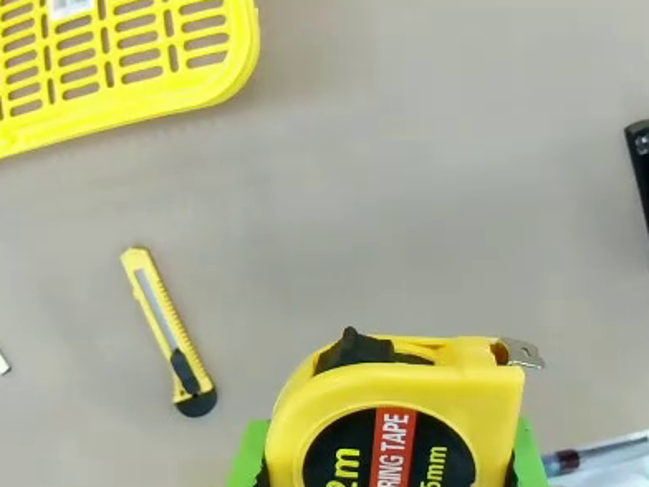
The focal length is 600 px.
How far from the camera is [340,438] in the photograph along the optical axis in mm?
113

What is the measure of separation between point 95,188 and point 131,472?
25.2 cm

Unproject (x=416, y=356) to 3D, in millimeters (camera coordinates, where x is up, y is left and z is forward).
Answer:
(-22, -18, 116)

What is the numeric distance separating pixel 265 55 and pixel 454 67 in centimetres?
13.8

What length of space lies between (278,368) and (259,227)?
11.2cm

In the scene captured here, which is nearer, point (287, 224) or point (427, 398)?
point (427, 398)

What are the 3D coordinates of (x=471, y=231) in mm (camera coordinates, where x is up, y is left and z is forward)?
(10, -109, 439)

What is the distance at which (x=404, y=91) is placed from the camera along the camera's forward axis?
1.398 feet

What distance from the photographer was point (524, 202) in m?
0.432

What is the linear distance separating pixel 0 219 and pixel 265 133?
244mm

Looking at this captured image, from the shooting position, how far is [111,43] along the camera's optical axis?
16.88 inches

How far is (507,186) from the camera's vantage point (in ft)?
1.416

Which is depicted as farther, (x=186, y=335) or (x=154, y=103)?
(x=186, y=335)

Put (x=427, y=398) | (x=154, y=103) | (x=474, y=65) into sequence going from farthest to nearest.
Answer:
(x=474, y=65)
(x=154, y=103)
(x=427, y=398)

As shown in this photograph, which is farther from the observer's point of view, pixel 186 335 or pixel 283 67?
pixel 186 335

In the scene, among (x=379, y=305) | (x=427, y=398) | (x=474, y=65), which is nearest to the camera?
(x=427, y=398)

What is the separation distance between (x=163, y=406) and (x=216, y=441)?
0.175ft

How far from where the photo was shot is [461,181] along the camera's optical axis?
0.434 metres

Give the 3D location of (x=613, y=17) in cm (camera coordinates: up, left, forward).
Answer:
(17.6, -21.7, 40.3)

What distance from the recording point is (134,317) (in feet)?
1.545

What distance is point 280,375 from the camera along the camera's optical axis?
18.49 inches

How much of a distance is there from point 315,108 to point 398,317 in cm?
16.8

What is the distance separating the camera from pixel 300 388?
11.4cm
